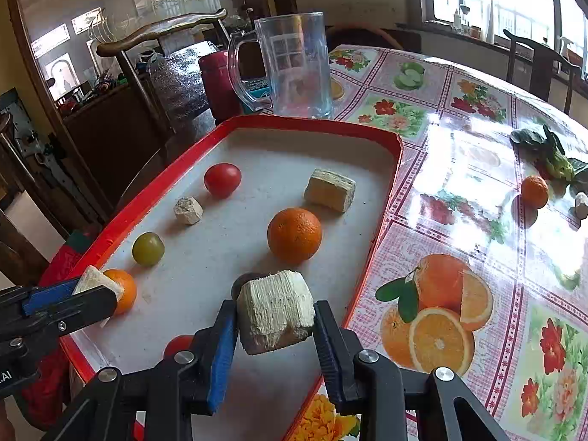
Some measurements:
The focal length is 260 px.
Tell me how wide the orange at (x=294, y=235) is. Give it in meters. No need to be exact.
0.04 meters
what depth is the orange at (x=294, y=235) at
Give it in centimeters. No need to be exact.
16 centimeters
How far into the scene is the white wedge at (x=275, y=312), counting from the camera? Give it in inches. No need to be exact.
4 inches
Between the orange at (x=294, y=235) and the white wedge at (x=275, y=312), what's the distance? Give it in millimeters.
68 millimeters
